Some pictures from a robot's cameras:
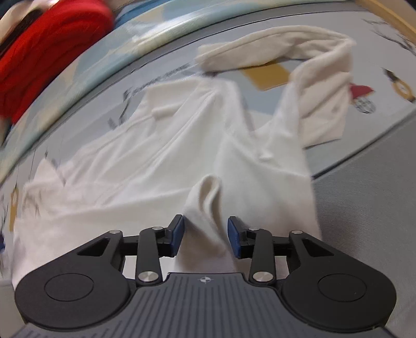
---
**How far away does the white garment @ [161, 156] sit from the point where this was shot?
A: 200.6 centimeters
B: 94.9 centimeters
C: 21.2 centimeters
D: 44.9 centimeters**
C

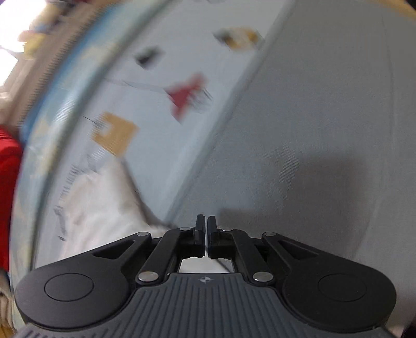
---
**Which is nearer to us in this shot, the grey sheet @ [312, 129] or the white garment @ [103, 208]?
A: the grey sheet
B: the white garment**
A

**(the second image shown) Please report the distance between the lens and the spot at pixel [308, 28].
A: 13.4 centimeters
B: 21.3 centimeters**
B

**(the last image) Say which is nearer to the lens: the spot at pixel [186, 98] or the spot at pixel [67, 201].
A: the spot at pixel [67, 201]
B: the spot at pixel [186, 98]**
B

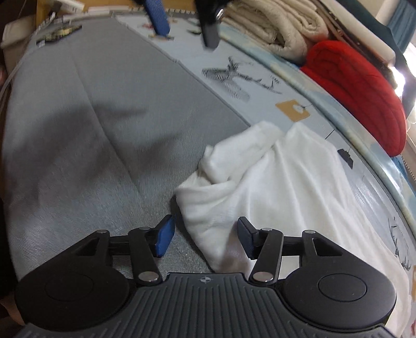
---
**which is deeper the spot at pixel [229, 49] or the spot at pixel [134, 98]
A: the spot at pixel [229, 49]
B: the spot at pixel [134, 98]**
A

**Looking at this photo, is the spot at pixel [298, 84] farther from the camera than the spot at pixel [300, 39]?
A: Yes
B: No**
B

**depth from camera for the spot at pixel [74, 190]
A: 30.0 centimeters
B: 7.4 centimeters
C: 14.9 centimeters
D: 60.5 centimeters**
C

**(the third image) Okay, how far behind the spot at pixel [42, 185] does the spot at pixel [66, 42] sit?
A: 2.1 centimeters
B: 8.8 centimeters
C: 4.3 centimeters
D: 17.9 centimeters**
D

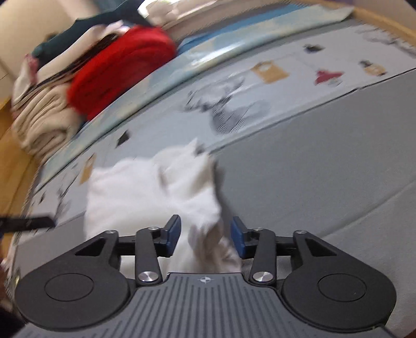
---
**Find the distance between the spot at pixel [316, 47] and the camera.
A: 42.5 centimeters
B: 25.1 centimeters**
A

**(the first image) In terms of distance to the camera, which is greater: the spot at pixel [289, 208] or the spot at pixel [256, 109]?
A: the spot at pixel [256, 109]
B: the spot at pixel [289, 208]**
A

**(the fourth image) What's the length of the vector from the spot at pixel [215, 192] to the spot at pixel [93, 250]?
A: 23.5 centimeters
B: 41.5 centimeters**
A

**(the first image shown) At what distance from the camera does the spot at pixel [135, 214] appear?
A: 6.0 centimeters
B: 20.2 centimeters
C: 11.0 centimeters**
B

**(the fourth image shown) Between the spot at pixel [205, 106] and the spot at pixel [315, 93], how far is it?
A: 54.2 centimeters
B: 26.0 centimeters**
B

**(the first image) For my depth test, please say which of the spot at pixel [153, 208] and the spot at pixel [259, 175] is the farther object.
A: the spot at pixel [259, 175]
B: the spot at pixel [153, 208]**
B

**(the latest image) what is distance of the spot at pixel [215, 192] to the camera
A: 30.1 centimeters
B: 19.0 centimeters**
A

